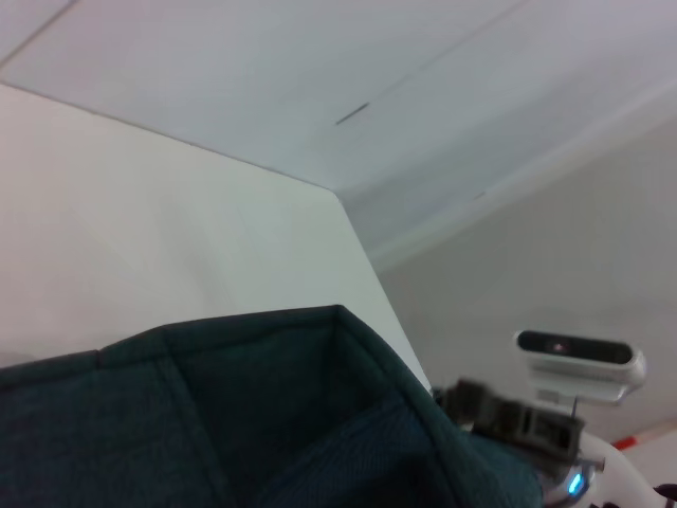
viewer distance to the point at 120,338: 43 cm
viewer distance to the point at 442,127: 87 cm
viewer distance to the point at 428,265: 153 cm
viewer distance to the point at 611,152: 137 cm
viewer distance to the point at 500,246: 147 cm
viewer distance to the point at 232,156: 71 cm
